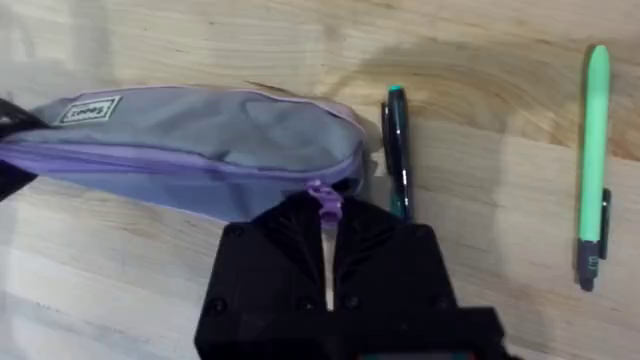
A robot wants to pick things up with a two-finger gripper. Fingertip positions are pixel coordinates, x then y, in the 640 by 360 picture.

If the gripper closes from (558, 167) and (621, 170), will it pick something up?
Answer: Yes

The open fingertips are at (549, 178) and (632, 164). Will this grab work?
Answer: Yes

